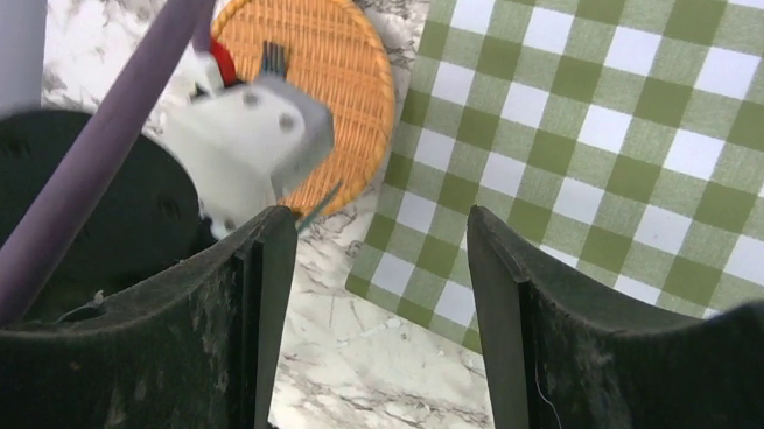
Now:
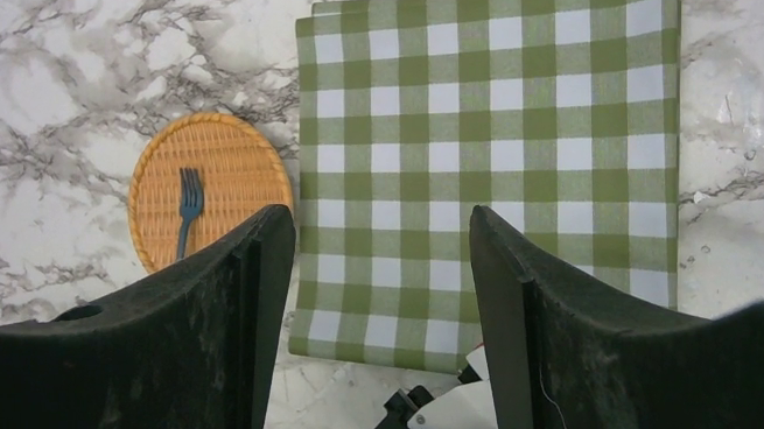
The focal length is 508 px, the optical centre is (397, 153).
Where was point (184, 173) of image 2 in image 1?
[268, 47]
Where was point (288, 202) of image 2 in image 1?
[387, 122]
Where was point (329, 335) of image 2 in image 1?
[395, 286]
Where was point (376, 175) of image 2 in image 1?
[505, 122]
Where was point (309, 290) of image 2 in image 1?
[384, 228]
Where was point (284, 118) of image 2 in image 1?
[405, 13]
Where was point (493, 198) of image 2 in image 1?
[652, 201]
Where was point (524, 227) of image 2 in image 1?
[679, 249]
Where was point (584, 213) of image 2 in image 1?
out of view
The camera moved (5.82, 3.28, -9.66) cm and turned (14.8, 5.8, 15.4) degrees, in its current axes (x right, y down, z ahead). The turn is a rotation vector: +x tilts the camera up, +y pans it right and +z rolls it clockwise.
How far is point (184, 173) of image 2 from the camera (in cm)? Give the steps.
Same point in image 1: (268, 47)
Lens distortion: small
Without the rotation = (268, 47) rotated by (-14.8, -5.8, -15.4) degrees = (207, 223)
Disparity in y = 223 - 173 = 50 px
Pixels from centre = 223 - 153 = 70 px
Depth = (focal length * move down - pixels from centre * move ahead) / disparity = (508 * 3.28 - 70 * (-9.66)) / 50 = (1666.24 - (-676.2)) / 50 = 2342.44 / 50 = 46.8 cm
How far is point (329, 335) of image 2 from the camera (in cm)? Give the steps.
Same point in image 1: (395, 286)
Lens distortion: small
Without the rotation = (395, 286) rotated by (-14.8, -5.8, -15.4) degrees = (399, 441)
Disparity in y = 441 - 335 = 106 px
Pixels from centre = 441 - 153 = 288 px
Depth = (focal length * move down - pixels from centre * move ahead) / disparity = (508 * 3.28 - 288 * (-9.66)) / 106 = (1666.24 - (-2782.08)) / 106 = 4448.32 / 106 = 42.0 cm
